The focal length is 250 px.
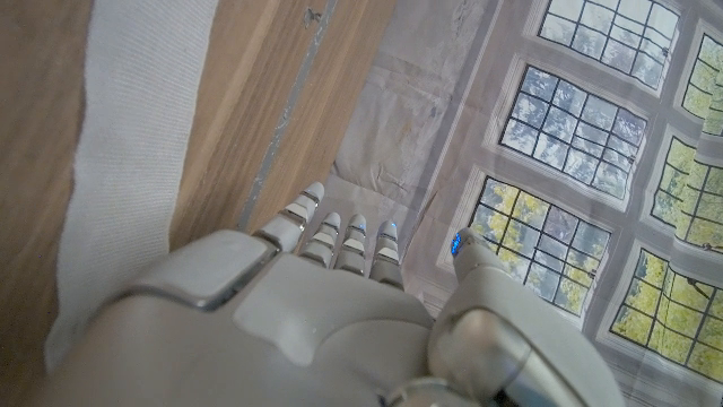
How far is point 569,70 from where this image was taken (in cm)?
50.8

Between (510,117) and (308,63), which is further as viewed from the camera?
(510,117)

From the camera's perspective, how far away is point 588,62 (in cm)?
51.1

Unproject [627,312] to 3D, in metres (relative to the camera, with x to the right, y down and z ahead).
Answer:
(0.508, 0.180, 0.487)

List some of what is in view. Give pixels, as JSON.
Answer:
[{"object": "pale cloth band", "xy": [130, 148]}]

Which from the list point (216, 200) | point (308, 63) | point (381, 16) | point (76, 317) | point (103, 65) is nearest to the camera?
point (103, 65)

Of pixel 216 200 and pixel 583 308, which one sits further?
pixel 583 308

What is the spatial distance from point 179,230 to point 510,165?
1.734 feet

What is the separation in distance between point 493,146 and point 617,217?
276 millimetres

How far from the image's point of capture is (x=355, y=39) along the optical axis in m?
0.368

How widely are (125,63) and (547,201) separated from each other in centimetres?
59.3

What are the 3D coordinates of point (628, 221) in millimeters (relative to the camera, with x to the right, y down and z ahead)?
(518, 16, 495)

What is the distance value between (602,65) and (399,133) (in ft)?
1.426

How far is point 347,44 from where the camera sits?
1.135 feet

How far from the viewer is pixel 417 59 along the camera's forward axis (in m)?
0.524

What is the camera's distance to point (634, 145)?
1.656 feet

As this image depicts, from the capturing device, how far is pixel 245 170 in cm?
21.2

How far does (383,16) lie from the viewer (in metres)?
0.481
